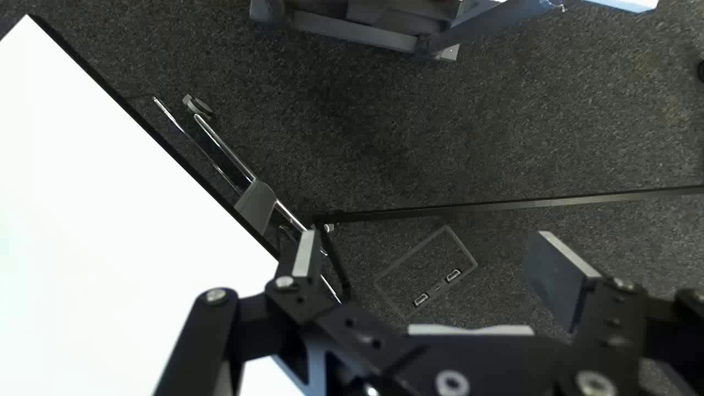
With pixel x=70, y=251 set to zero depth, pixel x=632, y=226 sits at 1.4 meters.
The real-world distance between pixel x=632, y=226 and pixel x=528, y=176 is approximately 0.6 meters.
Relative to the camera, pixel x=584, y=158 sits at a depth of 1.8 meters.
The camera is separated from pixel x=395, y=122 by 1.7 meters.
Measured from the camera, pixel x=528, y=176 is 1.8 meters away.
